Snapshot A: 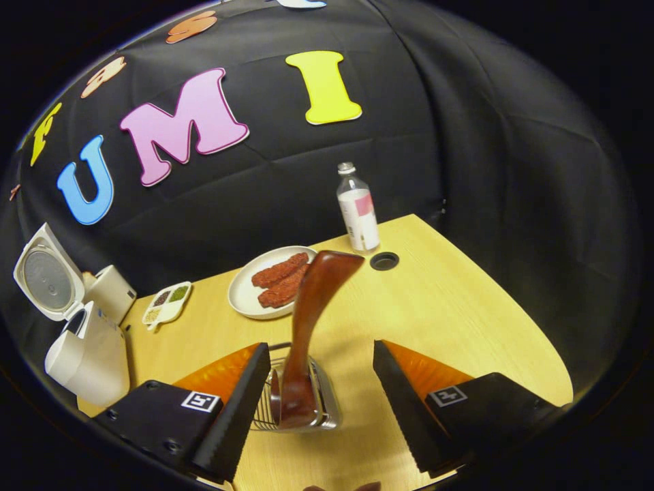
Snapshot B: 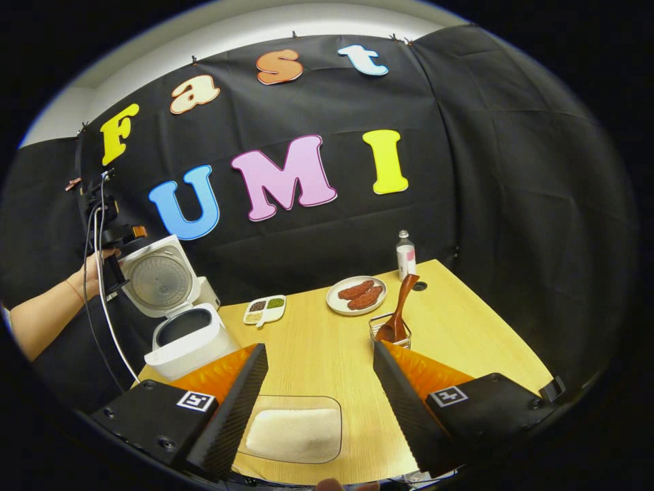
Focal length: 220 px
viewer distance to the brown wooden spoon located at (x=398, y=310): 43.0 cm
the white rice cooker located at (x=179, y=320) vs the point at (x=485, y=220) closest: the white rice cooker located at (x=179, y=320)
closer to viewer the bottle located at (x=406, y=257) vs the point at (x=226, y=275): the bottle located at (x=406, y=257)
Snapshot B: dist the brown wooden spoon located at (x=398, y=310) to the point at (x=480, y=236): 68.9 cm
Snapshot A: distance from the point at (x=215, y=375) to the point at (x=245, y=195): 52.9 cm
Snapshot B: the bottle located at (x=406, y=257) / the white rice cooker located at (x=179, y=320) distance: 73.4 cm
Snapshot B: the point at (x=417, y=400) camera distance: 6.5 cm
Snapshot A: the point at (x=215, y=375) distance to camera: 8.5 cm
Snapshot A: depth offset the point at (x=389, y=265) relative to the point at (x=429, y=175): -25.3 cm
